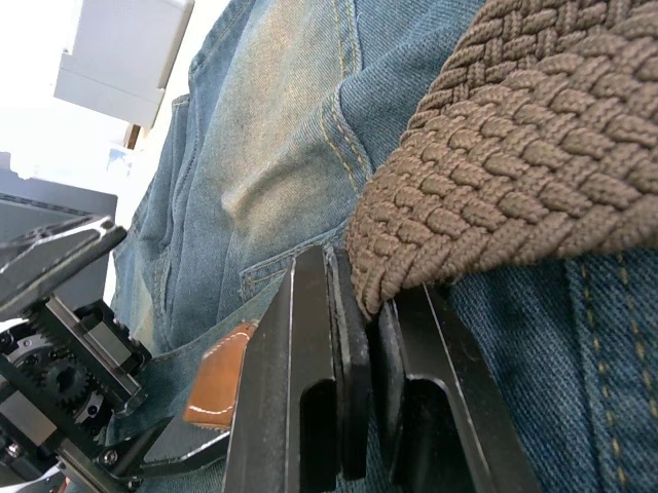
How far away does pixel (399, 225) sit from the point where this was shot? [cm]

6.9

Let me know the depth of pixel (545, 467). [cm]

6.9

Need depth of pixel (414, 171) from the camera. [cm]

7.3

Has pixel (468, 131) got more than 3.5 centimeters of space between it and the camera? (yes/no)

Yes.

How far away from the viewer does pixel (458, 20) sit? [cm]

9.1

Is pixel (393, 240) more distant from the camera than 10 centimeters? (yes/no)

No.

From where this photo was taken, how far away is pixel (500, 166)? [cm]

6.2

